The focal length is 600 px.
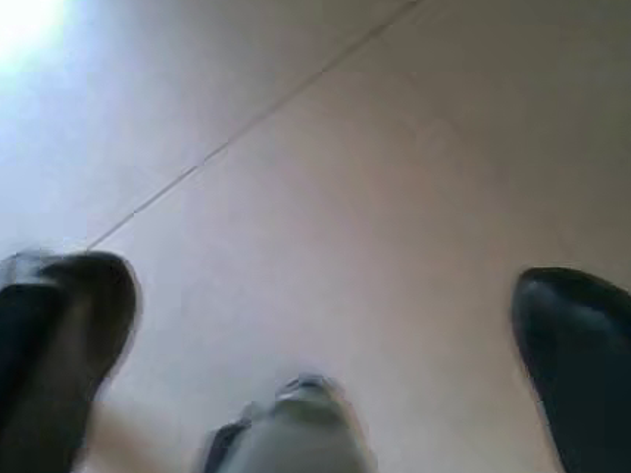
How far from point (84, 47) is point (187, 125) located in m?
0.14

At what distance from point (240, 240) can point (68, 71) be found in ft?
0.88

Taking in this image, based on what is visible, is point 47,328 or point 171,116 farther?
point 171,116

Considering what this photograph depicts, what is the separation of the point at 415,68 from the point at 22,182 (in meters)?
0.44

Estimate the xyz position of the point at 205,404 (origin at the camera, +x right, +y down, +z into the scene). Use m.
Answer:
(-0.116, 0.177, 0.620)

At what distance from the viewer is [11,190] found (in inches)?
24.99

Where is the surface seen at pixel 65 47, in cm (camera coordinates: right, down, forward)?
(-27.7, -20.9, 63.8)

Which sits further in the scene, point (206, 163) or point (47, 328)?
point (206, 163)

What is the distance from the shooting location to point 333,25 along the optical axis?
2.089 feet

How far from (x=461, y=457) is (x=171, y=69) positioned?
512mm

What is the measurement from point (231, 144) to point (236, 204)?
6.5cm

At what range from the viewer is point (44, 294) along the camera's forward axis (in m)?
0.07

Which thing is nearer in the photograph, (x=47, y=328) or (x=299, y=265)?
(x=47, y=328)

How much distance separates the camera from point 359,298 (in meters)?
0.63

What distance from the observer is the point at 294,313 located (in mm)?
629

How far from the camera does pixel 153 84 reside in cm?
63.6

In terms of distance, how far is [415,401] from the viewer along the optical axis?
629 millimetres

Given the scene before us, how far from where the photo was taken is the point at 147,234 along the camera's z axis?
63.4 centimetres

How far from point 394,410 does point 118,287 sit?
1.889 ft

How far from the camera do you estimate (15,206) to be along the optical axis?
0.63m

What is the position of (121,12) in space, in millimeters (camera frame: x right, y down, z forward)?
(-213, -247, 637)
